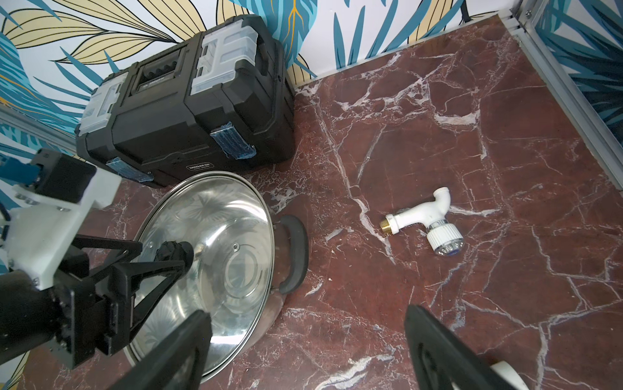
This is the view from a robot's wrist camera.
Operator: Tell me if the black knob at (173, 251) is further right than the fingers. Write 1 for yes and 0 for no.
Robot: 0
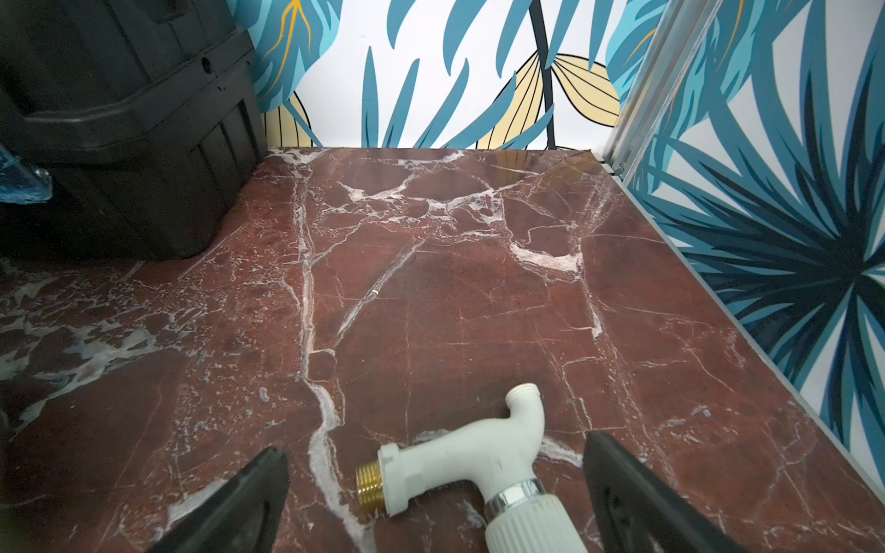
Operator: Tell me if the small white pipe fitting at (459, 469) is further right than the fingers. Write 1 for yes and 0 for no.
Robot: 1
